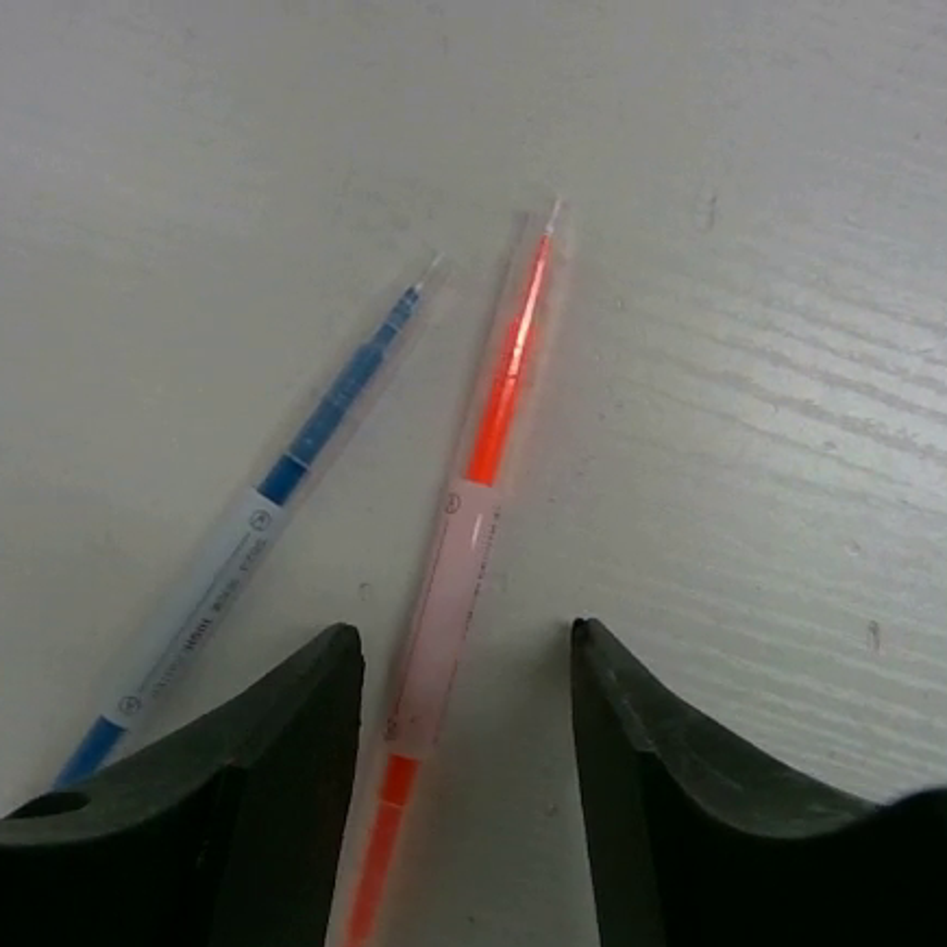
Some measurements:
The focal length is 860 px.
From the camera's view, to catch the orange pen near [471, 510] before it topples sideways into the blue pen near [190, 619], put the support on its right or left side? Left
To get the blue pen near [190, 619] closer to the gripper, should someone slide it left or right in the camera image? Right
